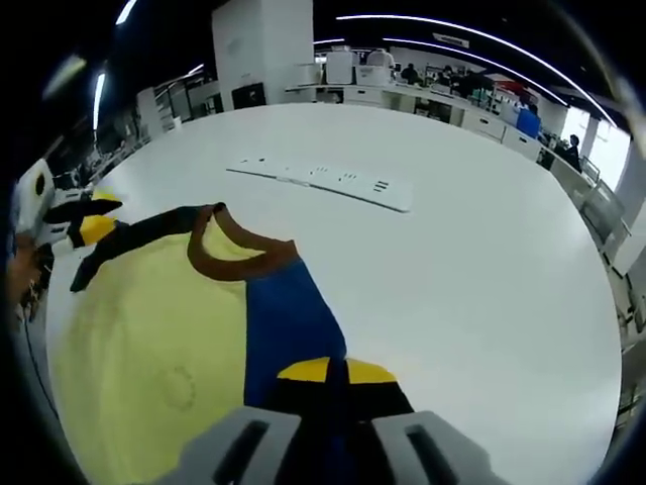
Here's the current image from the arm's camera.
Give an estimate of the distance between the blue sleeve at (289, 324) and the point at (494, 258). 203 millimetres
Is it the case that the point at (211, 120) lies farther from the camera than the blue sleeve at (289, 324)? yep
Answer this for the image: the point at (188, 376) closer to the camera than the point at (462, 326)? yep
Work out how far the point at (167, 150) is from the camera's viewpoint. 531 millimetres
